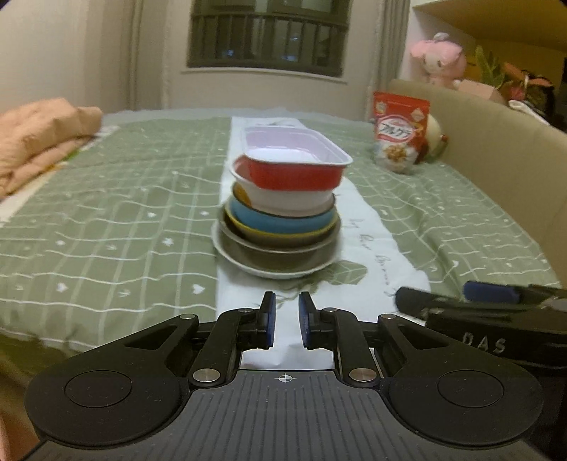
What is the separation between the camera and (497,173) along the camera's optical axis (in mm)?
637

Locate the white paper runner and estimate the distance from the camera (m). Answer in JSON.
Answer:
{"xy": [368, 227], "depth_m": 0.470}

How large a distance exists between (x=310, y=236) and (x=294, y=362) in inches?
5.98

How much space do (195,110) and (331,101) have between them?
137.6 centimetres

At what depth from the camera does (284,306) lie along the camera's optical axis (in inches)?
11.84

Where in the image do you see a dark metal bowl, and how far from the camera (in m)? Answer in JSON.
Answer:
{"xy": [280, 257], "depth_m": 0.323}

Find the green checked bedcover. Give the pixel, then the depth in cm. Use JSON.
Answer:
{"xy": [106, 212], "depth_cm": 41.7}

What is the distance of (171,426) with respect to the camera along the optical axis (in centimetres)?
4.1

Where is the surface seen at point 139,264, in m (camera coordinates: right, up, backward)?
(-0.197, -0.041, -0.328)

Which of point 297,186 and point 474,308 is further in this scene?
point 297,186

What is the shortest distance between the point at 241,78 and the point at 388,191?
195.8cm

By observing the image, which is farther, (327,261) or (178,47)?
(178,47)

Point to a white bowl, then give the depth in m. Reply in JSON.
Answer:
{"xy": [291, 202], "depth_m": 0.304}

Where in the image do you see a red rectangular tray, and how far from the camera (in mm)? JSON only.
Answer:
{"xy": [293, 170], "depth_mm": 277}

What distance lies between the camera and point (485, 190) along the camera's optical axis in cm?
69.7

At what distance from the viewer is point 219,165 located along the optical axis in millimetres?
577

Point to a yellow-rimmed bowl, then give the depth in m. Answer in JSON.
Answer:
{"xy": [276, 235], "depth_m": 0.320}

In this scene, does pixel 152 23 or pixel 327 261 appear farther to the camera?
pixel 152 23

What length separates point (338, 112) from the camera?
7.207ft

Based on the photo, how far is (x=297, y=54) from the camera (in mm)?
1991

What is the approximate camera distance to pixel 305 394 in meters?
0.054

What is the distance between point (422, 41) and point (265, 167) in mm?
1643

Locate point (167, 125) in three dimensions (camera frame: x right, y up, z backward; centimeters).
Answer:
(-48.7, 46.5, -98.4)
